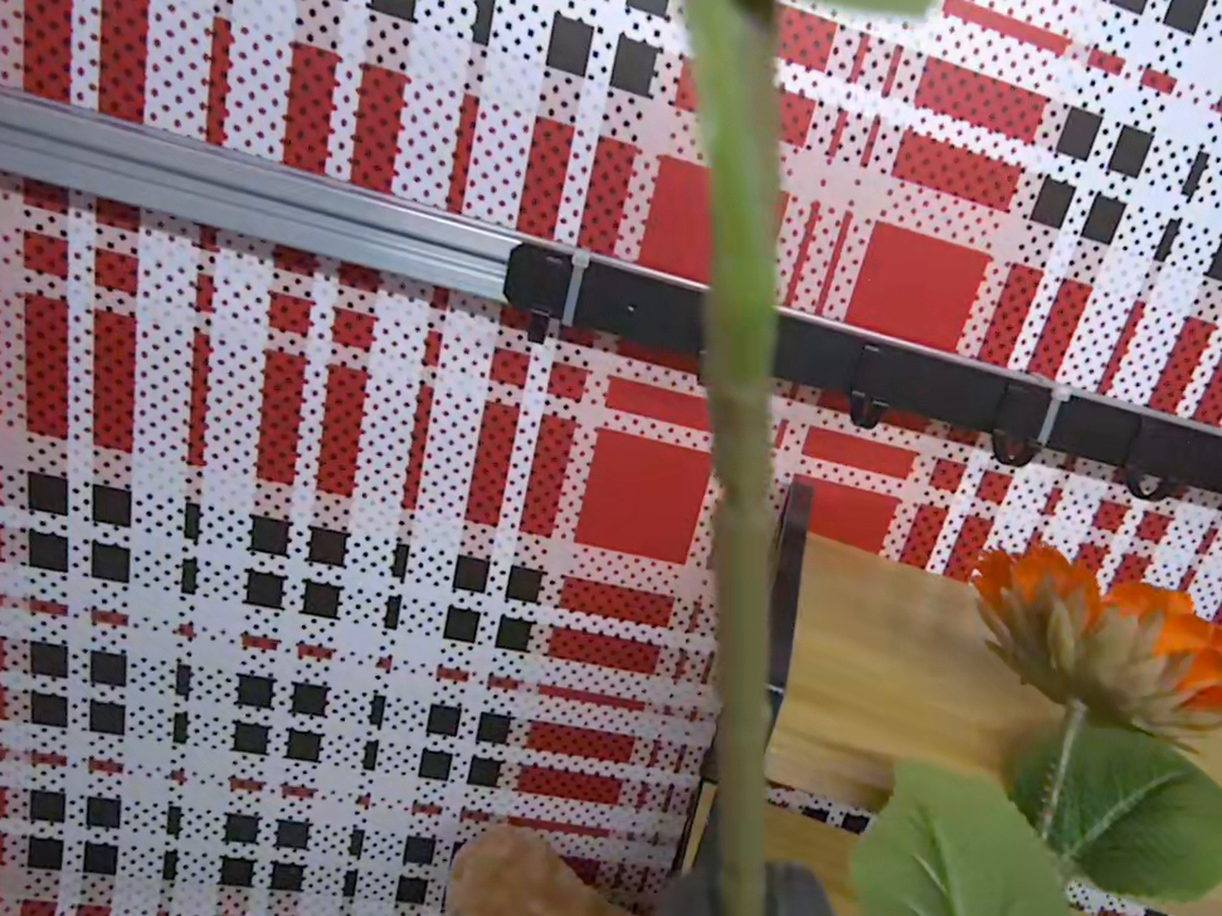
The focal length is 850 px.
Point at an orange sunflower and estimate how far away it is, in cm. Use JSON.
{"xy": [1121, 653], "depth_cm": 27.2}
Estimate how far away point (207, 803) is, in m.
0.537
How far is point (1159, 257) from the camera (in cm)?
46.9
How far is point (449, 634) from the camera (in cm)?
51.4
